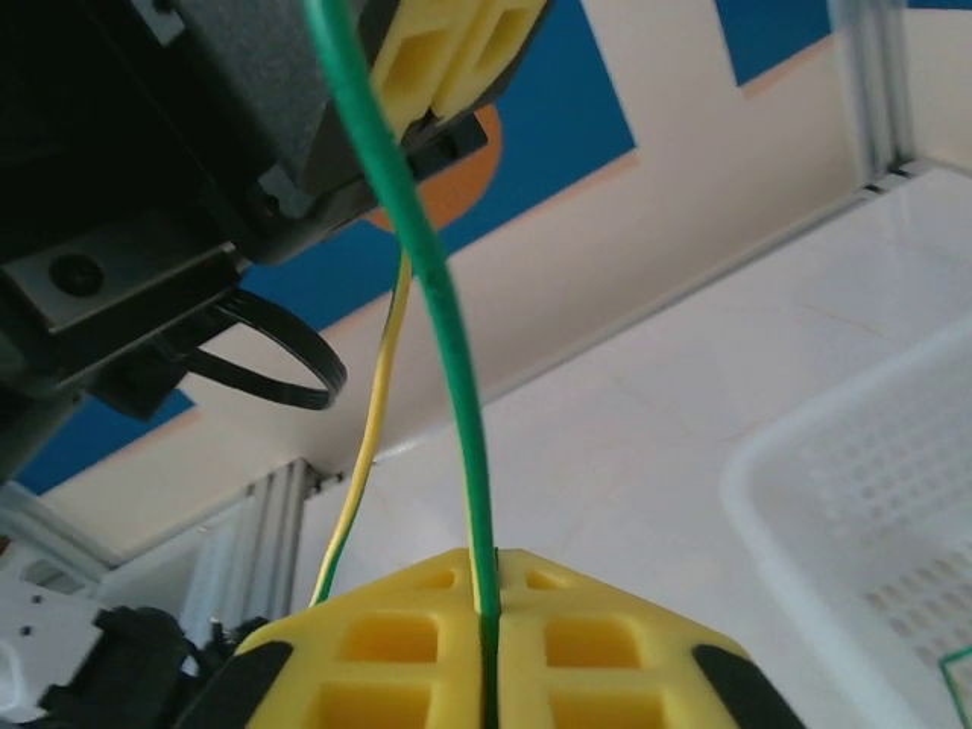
Does the end effector need a leftward or rightward shift to align with the white basket at (848, 500)?
right

if the hand moves 9 cm straight ahead, does it still fall short of the white basket at (848, 500)
yes

